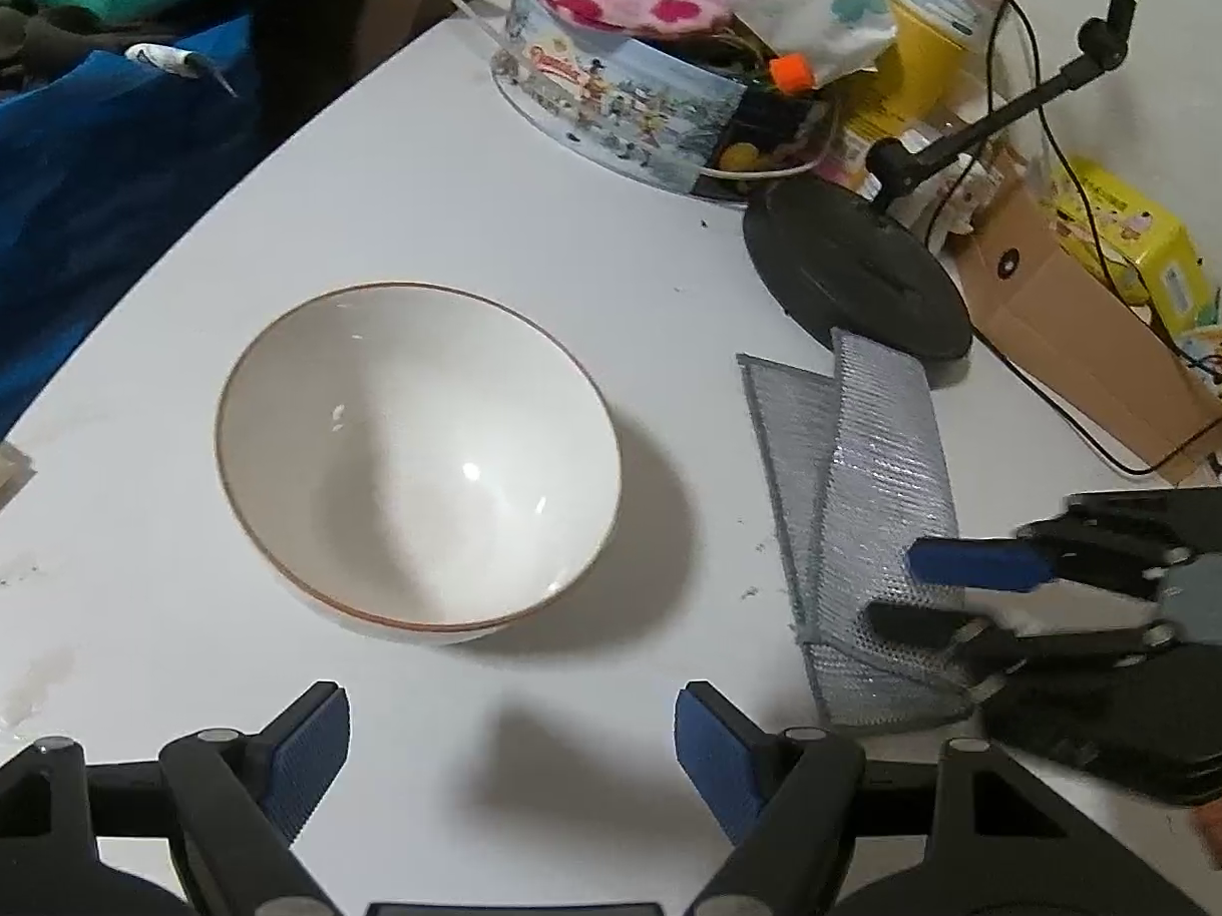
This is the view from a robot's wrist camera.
The white bowl: how wide? Answer in a sentence.

I'd estimate 0.110 meters.

Report the depth value at the white bowl. Tell me briefly.

Roughly 0.250 meters from the viewpoint.

Work out how far the white table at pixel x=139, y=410 is from the white bowl at pixel x=420, y=470. Tell me briefly.

Estimated: 0.107 meters.

Estimate depth: the white table. Answer in a sentence.

Its depth is about 0.249 meters.

